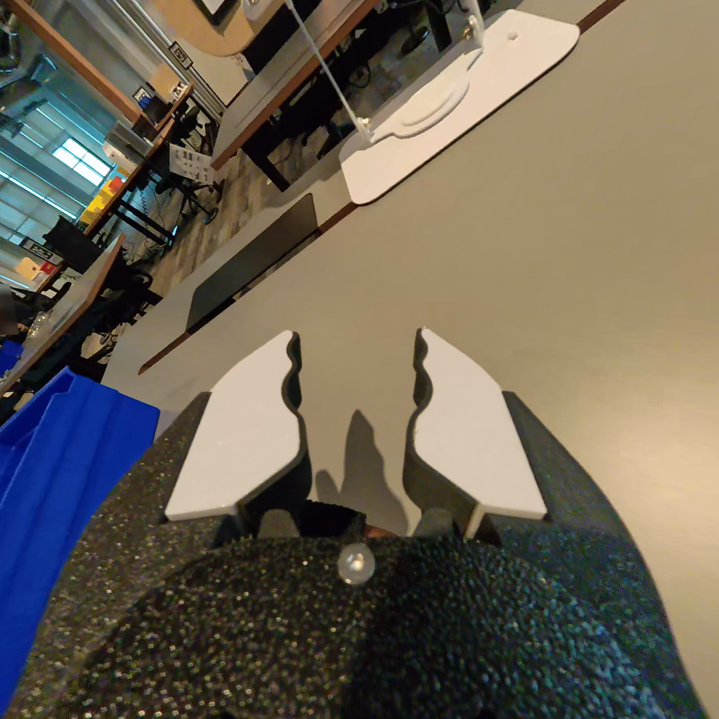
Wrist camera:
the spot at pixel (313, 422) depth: 23.0 centimetres
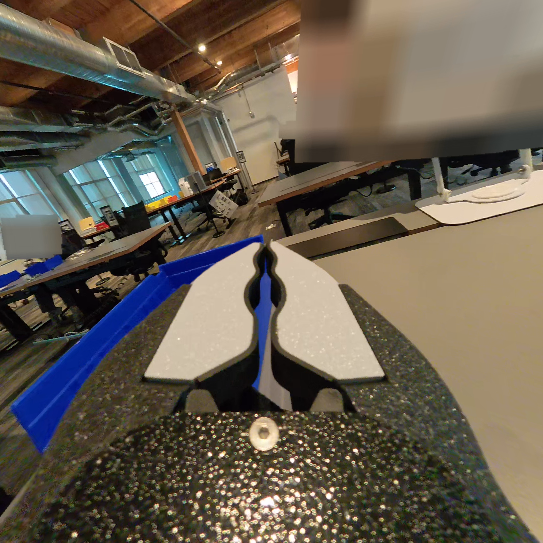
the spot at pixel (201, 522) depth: 4.0 centimetres
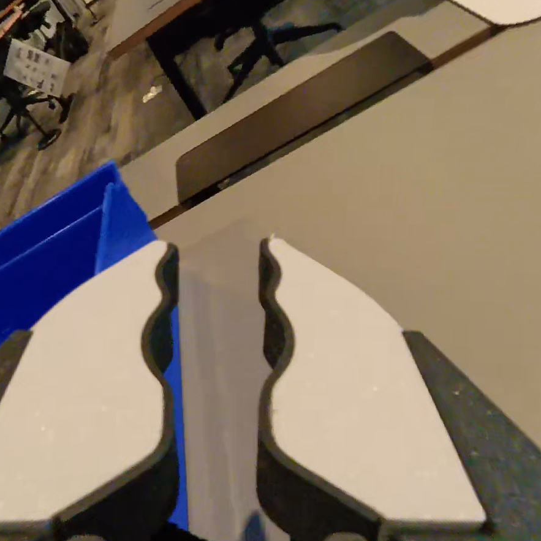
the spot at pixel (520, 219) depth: 29.1 centimetres
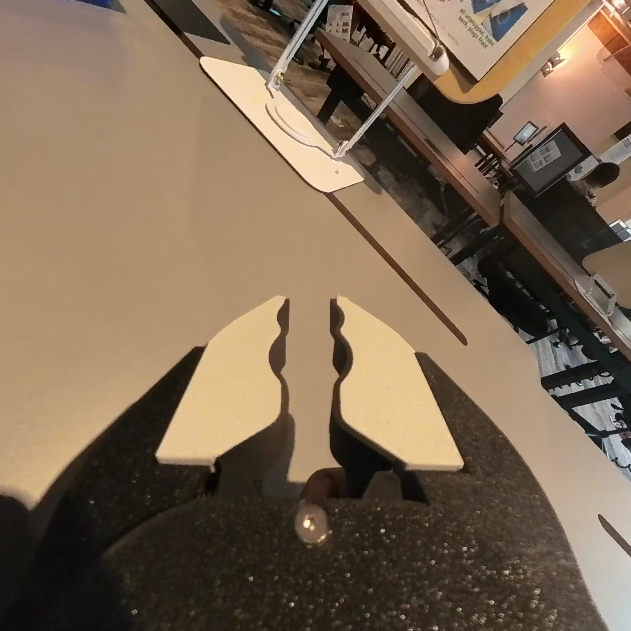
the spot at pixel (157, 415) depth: 6.9 centimetres
